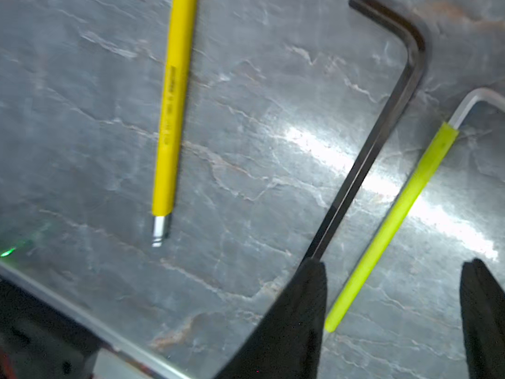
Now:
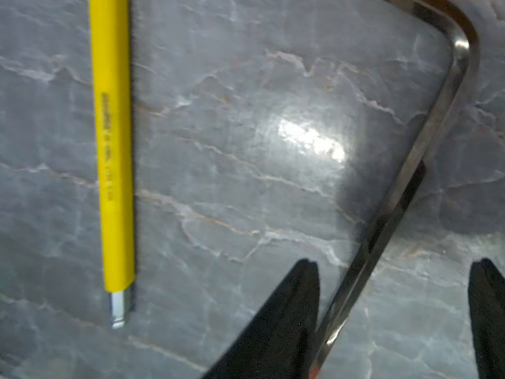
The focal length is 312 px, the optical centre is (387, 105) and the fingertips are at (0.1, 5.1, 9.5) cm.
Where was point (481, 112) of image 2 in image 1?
[429, 97]
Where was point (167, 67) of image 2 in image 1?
[216, 53]
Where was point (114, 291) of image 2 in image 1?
[158, 215]
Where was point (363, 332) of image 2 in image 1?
[339, 263]
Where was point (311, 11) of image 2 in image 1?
[317, 21]
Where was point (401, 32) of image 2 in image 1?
[376, 38]
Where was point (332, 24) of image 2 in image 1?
[330, 30]
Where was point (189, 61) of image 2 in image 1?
[231, 49]
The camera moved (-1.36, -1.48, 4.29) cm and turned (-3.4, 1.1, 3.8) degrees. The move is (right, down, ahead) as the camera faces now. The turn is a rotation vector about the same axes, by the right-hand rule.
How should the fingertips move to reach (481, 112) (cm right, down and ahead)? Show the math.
Same point in image 1: (429, 97)
Lens distortion: small
Without the rotation = (429, 97) rotated by (3.4, -1.1, -3.8) degrees = (422, 76)
Disparity in x = 422 − 481 = -59 px
Pixels from centre = 422 − 387 = 35 px
Depth = (focal length × move right − pixels from centre × move ahead) ÷ disparity = (312 × (-1.36) − 35 × 4.29) ÷ (-59) = (-424.32 − 150.15) ÷ (-59) = -574.47 ÷ (-59) = 9.7 cm
Right of the camera = (x − centre x) × depth ÷ focal length = (481 − 387) × 9.7 ÷ 312 = 2.9 cm
Down from the camera = (y − centre y) × depth ÷ focal length = (112 − 105) × 9.7 ÷ 312 = 0.2 cm
Offset = (right, down, depth) − fingertips = (2.9, 0.2, 9.7) − (0.1, 5.1, 9.5) = (2.8, -4.9, 0.2) cm
Is that point where the fingertips would close? no
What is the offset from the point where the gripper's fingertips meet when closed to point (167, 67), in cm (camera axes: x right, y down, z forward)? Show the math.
Same point in image 1: (216, 53)
Lens distortion: small
Without the rotation = (216, 53) rotated by (3.4, -1.1, -3.8) degrees = (202, 45)
Disparity in x = 202 − 167 = 35 px
Pixels from centre = 202 − 387 = -185 px
Depth = (focal length × move right − pixels from centre × move ahead) ÷ disparity = (312 × (-1.36) − (-185) × 4.29) ÷ 35 = (-424.32 − (-793.65)) ÷ 35 = 369.33 ÷ 35 = 10.6 cm
Right of the camera = (x − centre x) × depth ÷ focal length = (167 − 387) × 10.6 ÷ 312 = -7.5 cm
Down from the camera = (y − centre y) × depth ÷ focal length = (67 − 105) × 10.6 ÷ 312 = -1.3 cm
Offset = (right, down, depth) − fingertips = (-7.5, -1.3, 10.6) − (0.1, 5.1, 9.5) = (-7.6, -6.4, 1.1) cm
Is that point where the fingertips would close? no
